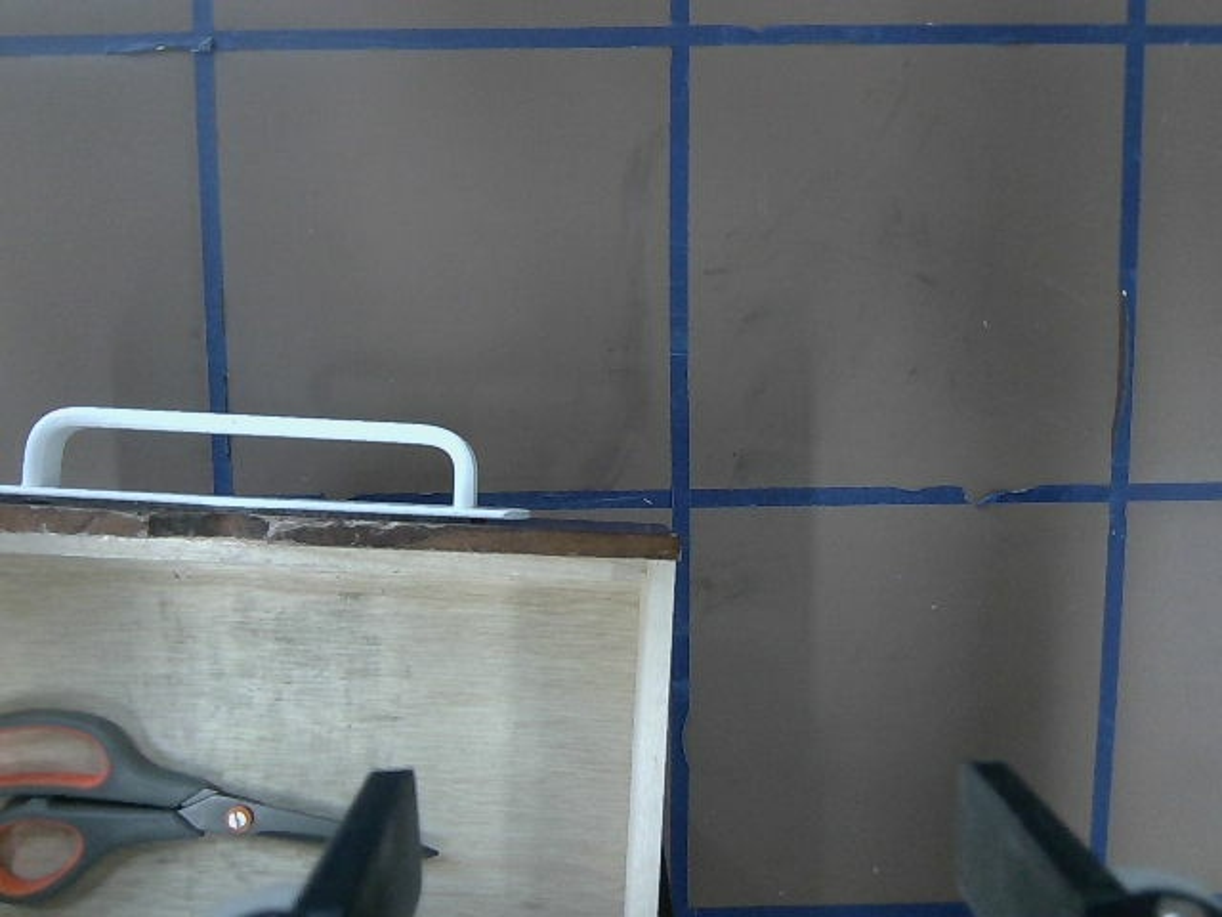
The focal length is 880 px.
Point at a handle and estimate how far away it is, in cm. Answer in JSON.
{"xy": [58, 753], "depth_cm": 34.2}
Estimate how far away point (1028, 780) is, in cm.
49.6
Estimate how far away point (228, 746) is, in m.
0.363
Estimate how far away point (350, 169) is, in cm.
46.0
